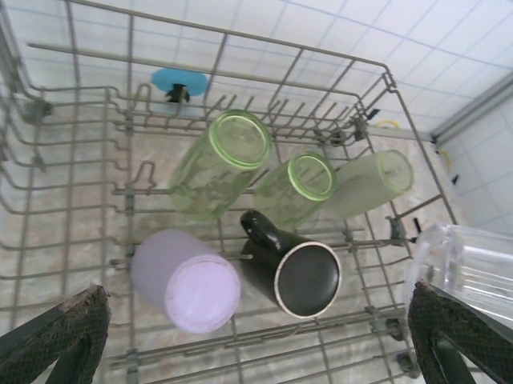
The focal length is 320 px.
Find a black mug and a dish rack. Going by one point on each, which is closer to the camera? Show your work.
Black mug: pixel (292, 268), depth: about 31.1 cm
Dish rack: pixel (82, 179), depth: about 39.7 cm
Compare the depths: 31.1 < 39.7
Closer: black mug
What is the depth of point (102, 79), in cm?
46.5
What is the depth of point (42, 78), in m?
0.443
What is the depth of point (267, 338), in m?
0.391
